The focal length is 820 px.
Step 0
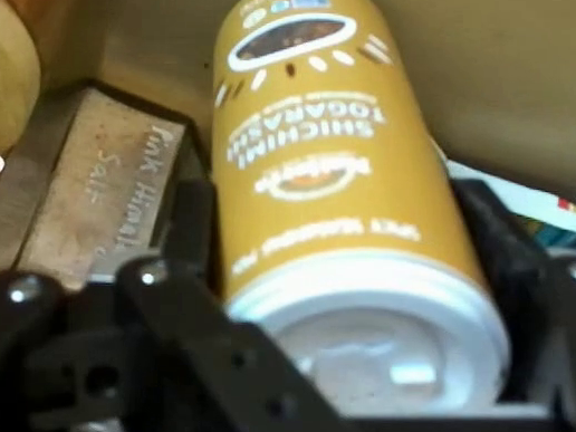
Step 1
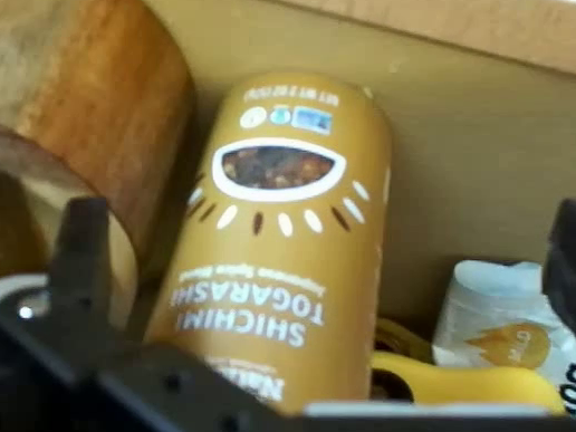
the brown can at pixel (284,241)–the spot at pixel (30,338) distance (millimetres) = 68
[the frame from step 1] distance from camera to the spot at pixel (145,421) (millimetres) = 87
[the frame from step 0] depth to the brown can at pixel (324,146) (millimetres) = 154
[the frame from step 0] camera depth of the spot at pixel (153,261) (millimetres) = 125
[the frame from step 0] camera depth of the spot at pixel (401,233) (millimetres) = 139
